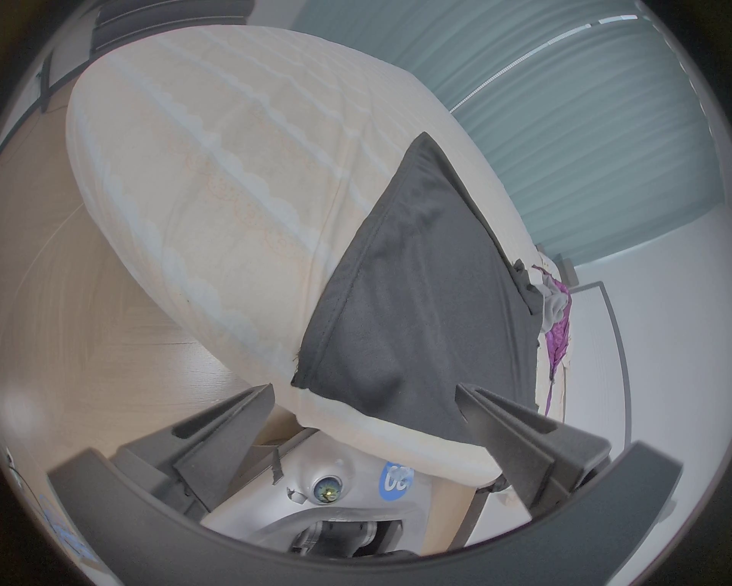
Operator: What distance is pixel (214, 366) from the camera at (millimeters)?
Robot: Its depth is about 396 millimeters.
Operator: What distance is pixel (197, 279) from the camera at (millimeters)?
Robot: Its depth is about 93 millimeters.
Operator: What distance is pixel (312, 118) from the camera at (millimeters)?
Robot: Its depth is about 166 millimeters.
Operator: What distance is pixel (398, 145) from the camera at (millimeters)?
Robot: Its depth is about 256 millimeters.
Operator: What distance is pixel (512, 145) from the camera at (millimeters)?
Robot: Its depth is about 1004 millimeters.
Operator: What distance is pixel (420, 198) from the camera at (millimeters)?
Robot: Its depth is about 228 millimeters.
Operator: What distance is pixel (235, 300) from the camera at (millimeters)?
Robot: Depth: 102 millimeters.
